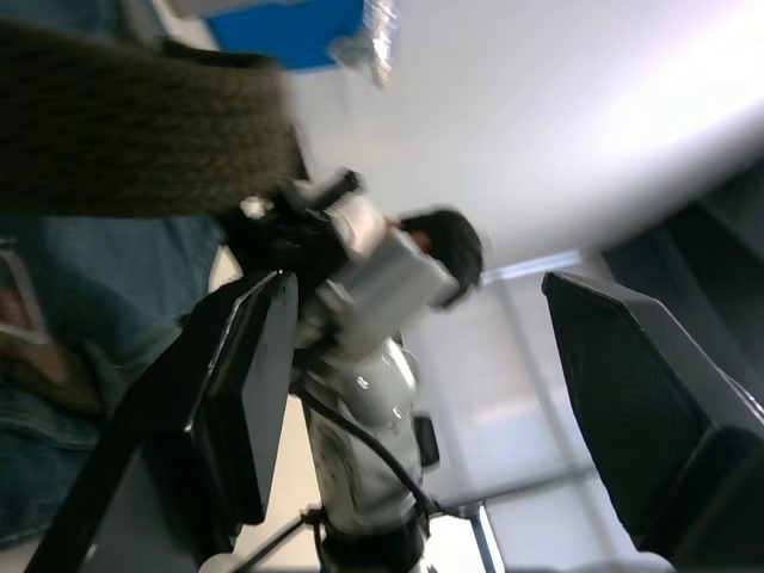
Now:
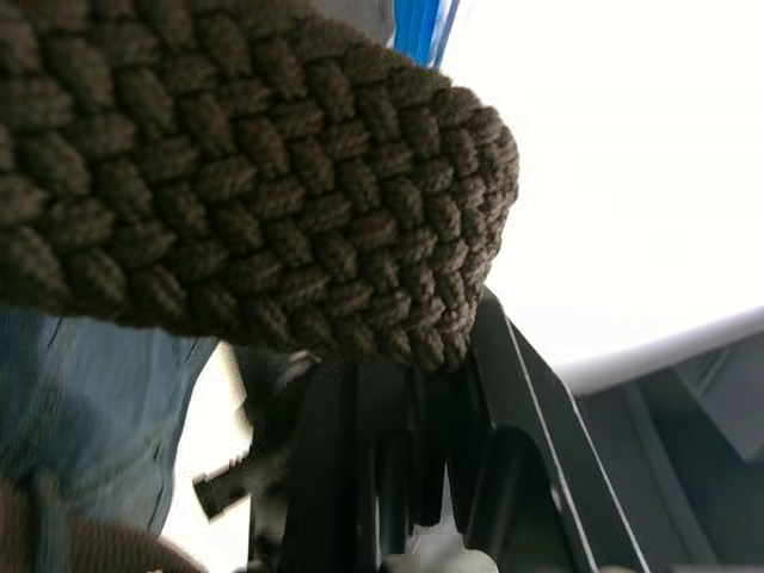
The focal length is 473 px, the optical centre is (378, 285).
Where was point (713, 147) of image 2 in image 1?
out of view
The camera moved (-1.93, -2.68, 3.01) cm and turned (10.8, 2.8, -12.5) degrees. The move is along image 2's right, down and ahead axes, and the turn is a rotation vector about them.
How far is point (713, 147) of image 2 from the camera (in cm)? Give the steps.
Same point in image 1: out of view, so can't triangulate
Depth by eye ≈ 78.3 cm
